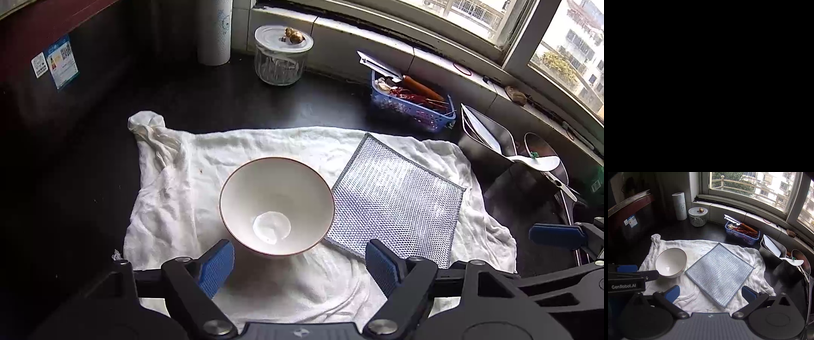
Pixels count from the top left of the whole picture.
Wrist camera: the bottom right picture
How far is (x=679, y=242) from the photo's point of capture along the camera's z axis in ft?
1.414

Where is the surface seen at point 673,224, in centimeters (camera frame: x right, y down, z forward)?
(-23.5, -24.4, 53.6)

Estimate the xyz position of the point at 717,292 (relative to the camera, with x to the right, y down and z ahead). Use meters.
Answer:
(0.023, 0.095, 0.308)

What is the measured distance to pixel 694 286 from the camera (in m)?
0.323

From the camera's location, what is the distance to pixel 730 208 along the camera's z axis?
457 millimetres

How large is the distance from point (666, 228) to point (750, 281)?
537mm

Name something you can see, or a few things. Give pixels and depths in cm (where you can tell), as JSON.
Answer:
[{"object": "silvery mesh scouring cloth", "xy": [719, 274]}, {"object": "white towel", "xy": [698, 249], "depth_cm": 41.5}, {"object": "metal holder", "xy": [772, 252], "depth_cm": 34.7}, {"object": "white bowl", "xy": [671, 262], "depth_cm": 35.2}]

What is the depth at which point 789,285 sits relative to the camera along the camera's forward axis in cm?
31.5

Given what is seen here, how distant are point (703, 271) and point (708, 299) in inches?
4.13

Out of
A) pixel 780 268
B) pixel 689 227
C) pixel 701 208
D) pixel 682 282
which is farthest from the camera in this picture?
pixel 689 227

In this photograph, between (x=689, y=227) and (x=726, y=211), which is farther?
(x=689, y=227)

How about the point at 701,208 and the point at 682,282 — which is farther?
the point at 701,208

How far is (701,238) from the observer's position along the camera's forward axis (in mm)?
460

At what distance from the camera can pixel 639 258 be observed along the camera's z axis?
0.383m

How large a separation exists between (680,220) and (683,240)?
0.225 meters

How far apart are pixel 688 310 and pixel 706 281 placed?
0.118 metres

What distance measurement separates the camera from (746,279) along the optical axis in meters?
0.331

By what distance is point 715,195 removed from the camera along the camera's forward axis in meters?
0.495
